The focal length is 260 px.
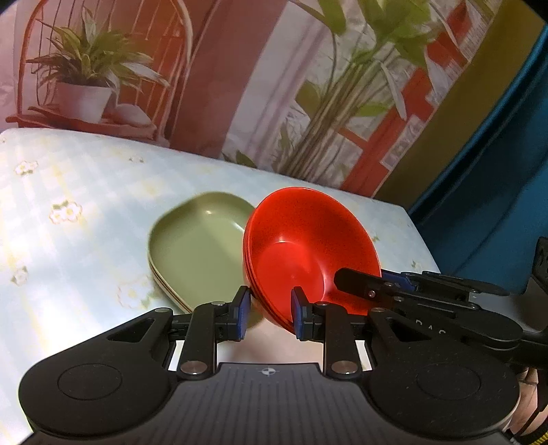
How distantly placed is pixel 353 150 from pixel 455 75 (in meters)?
0.32

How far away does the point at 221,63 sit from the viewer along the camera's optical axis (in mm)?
380

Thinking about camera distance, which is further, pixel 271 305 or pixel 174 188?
pixel 174 188

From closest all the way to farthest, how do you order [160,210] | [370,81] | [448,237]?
1. [160,210]
2. [370,81]
3. [448,237]

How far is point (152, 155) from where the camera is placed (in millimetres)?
385

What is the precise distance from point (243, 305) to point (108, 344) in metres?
0.07

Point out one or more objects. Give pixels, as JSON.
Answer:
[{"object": "dark blue curtain", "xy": [496, 170]}]

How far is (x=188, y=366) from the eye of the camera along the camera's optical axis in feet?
0.20

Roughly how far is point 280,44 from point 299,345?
46.0 cm

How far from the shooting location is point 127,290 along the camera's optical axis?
0.757 feet

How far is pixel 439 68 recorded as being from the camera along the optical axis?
37.0cm

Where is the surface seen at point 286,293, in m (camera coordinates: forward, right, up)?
(0.193, 0.013, -0.049)

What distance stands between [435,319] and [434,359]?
0.08 metres

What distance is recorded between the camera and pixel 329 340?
7.5 centimetres

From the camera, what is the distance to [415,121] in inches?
18.59

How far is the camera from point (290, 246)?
8.45 inches

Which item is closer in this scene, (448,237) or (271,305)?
(271,305)

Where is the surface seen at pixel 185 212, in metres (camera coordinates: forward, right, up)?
(0.279, -0.094, 0.020)
